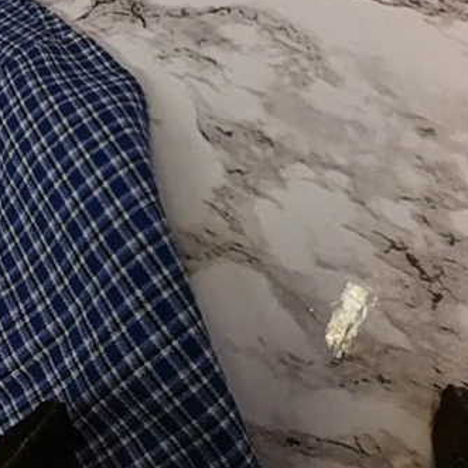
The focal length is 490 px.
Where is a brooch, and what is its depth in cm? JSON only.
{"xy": [347, 317], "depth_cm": 10.8}
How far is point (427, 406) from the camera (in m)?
0.098
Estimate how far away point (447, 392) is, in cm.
9.6
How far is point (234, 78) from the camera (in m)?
0.135
